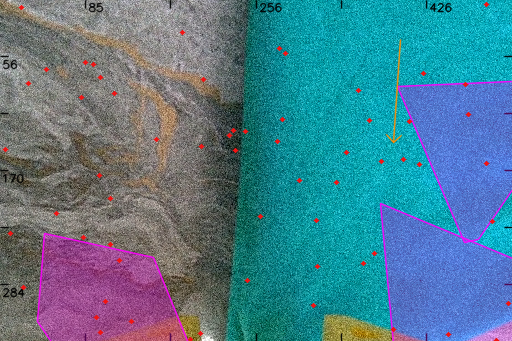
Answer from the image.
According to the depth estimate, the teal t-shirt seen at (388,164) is 110 millimetres from the camera.
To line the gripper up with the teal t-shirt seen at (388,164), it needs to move 39 millimetres right.
